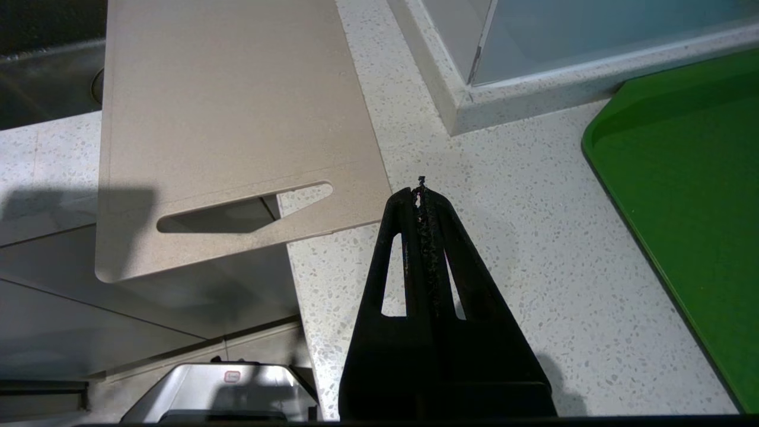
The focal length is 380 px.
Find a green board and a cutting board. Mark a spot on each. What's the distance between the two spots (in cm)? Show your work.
Green board: at (670, 138), depth ≈ 35.4 cm
Cutting board: at (238, 125), depth ≈ 33.7 cm
Difference in the image plane ≈ 39.7 cm
Depth difference = 35.4 − 33.7 = 1.7 cm
Straight-line distance = √(difference in the image plane² + depth difference²) = √(39.7² + 1.7²) = 39.7 cm
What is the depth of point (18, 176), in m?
0.350
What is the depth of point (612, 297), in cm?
29.1
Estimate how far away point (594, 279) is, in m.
0.298
